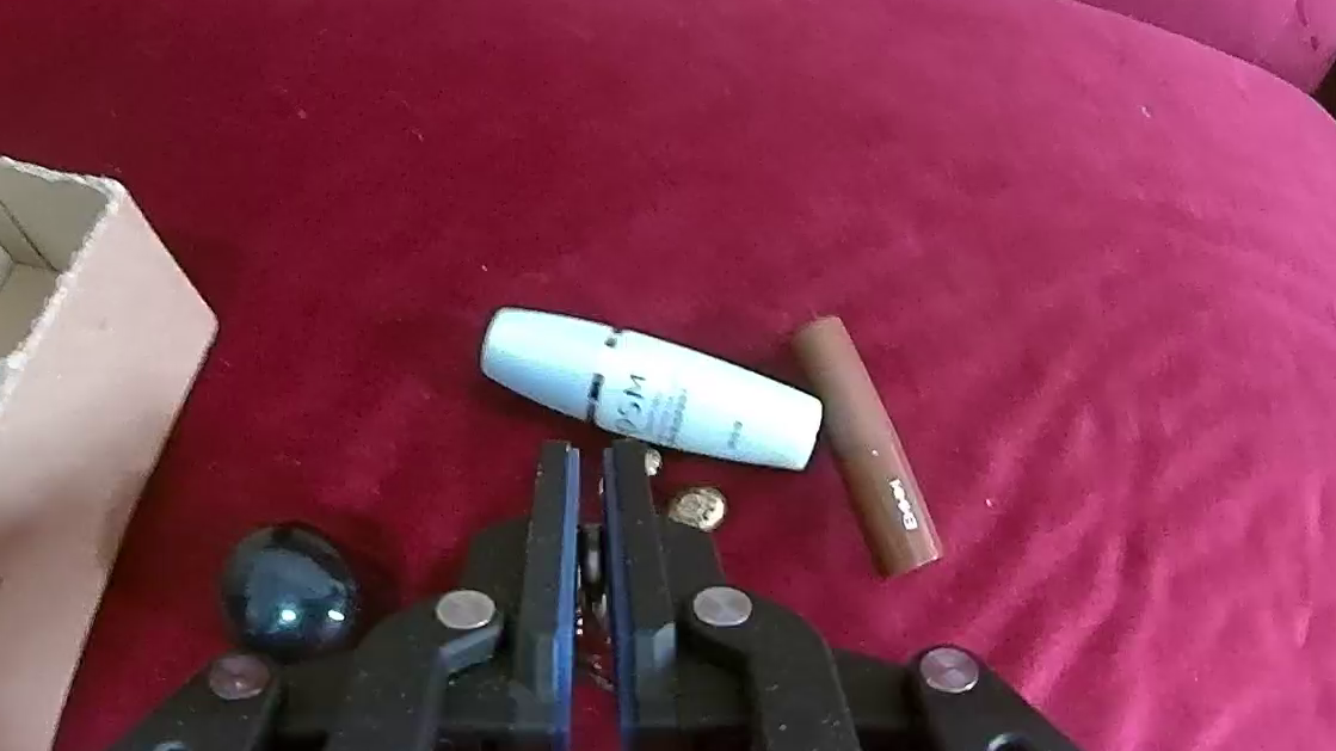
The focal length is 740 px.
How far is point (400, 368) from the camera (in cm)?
21.0
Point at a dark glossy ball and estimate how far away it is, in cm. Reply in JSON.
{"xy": [293, 601], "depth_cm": 13.9}
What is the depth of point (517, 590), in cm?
8.5
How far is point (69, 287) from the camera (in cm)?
14.3
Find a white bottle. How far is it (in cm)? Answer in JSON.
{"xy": [671, 395], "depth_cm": 18.0}
